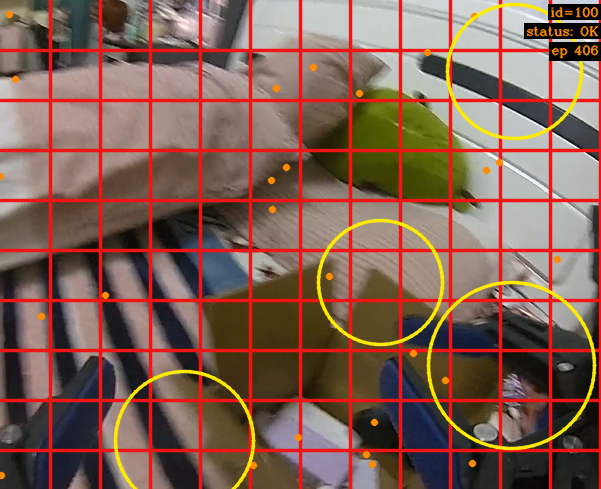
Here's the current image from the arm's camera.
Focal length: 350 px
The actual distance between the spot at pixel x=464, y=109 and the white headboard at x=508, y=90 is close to 12.1 centimetres.
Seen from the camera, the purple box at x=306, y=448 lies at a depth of 27.7 centimetres.
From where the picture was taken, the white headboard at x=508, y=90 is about 61.4 centimetres away.
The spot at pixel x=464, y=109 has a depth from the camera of 70.3 centimetres.
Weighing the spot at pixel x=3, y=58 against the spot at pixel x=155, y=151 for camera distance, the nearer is the spot at pixel x=155, y=151.
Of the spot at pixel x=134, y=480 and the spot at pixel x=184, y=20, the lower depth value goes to the spot at pixel x=134, y=480.
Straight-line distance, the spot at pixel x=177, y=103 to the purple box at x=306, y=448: 50.4 centimetres.
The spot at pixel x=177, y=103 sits 50.2 centimetres from the camera.
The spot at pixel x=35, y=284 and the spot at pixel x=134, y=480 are 31.3 centimetres apart.
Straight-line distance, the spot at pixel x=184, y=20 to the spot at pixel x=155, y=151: 126.2 centimetres.
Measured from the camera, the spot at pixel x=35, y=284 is 38.4 centimetres away.
